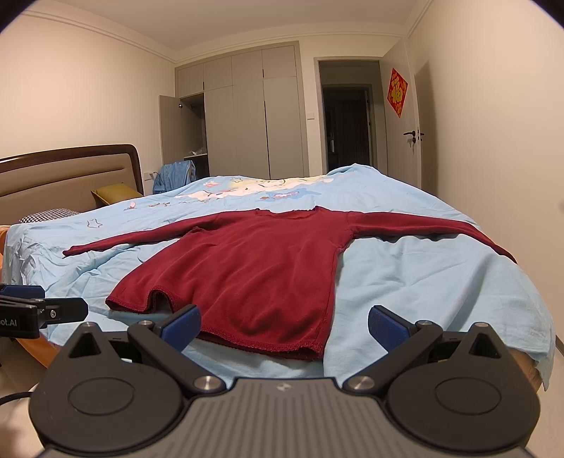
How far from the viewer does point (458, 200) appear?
6.701ft

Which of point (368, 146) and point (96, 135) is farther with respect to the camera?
point (368, 146)

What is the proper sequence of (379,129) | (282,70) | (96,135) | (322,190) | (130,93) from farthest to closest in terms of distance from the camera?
(379,129), (282,70), (130,93), (96,135), (322,190)

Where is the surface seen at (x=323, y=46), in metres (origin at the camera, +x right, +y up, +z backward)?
(0.509, 2.617, -2.726)

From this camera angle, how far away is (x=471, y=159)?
5.642 ft

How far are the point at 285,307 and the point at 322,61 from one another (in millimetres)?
3618

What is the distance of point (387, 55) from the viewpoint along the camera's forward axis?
7.594 feet

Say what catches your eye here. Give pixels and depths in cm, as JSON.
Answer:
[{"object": "doorway", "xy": [348, 130], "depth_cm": 446.2}, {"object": "light blue sheet", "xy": [441, 282], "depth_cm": 33.7}]

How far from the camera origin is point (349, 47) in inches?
104.86

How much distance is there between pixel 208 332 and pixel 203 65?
4103 millimetres

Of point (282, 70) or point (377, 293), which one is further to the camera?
point (282, 70)

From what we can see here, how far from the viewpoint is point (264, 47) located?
286.6 centimetres

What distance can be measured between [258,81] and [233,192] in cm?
232.8

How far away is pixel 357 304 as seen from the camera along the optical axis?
33.0 cm

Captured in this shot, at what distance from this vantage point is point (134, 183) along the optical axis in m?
2.405

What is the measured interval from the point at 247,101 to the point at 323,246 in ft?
10.965

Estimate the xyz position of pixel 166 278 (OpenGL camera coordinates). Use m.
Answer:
(-0.191, -0.055, -0.389)

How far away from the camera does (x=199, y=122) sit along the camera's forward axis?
13.051 feet
